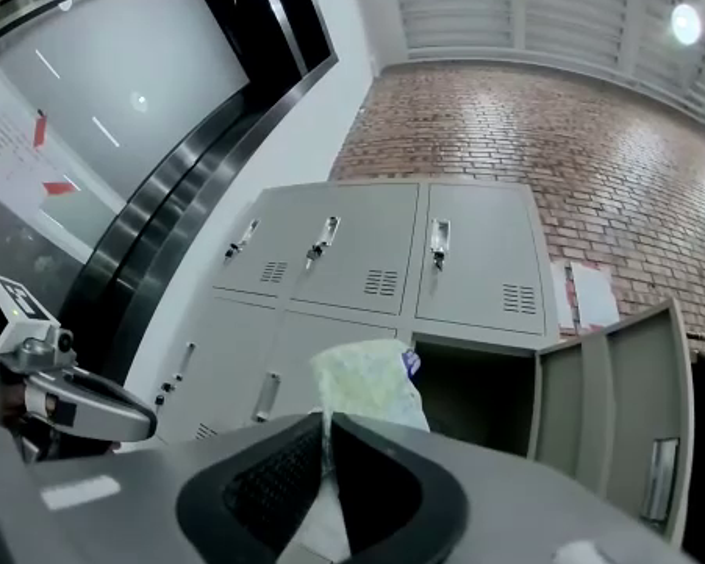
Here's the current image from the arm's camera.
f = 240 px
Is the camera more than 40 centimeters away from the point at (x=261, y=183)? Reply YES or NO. YES
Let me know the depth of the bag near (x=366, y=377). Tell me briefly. 11.5 centimeters.
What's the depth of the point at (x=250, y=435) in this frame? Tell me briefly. The camera is 7.0 centimeters from the point at (x=250, y=435).
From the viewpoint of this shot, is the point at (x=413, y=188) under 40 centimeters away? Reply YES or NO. NO
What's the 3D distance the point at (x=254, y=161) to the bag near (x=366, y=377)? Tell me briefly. approx 97.4 centimeters
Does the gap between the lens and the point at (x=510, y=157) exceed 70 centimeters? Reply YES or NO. YES
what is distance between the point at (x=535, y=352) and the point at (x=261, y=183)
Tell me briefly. Close to 103.2 centimeters.
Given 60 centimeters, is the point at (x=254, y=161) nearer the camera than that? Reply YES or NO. NO
